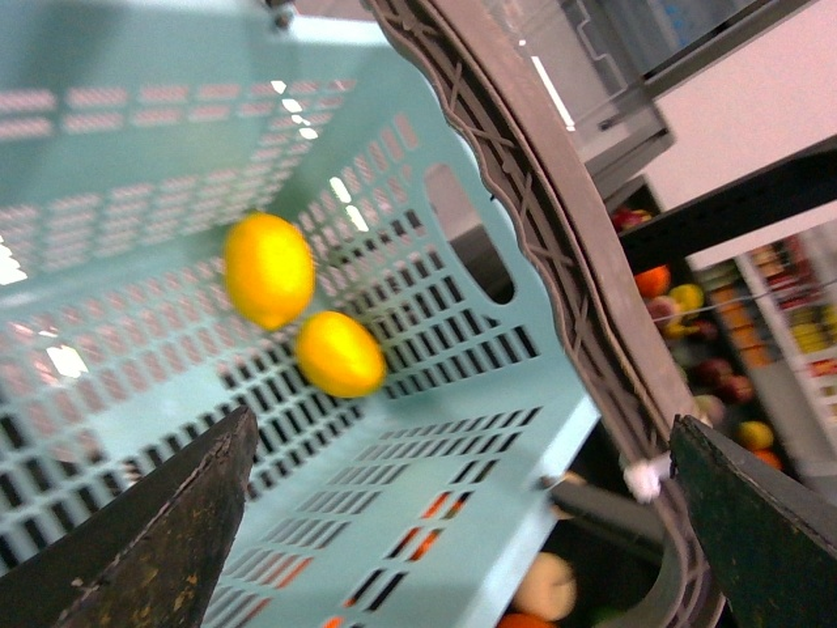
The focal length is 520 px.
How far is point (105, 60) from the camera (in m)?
0.21
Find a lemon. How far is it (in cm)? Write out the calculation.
Pixel: (268, 261)
Edges: (270, 215), (270, 330)
Span in pixels = 330 − 215 = 115 px
Real span ≈ 8.6 cm
Depth = focal length × real span / span in pixels = 520 × 8.6 / 115 = 38.9 cm
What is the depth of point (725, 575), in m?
0.09
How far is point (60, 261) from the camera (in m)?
0.32
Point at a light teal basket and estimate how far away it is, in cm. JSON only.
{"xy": [158, 118], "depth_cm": 25.6}
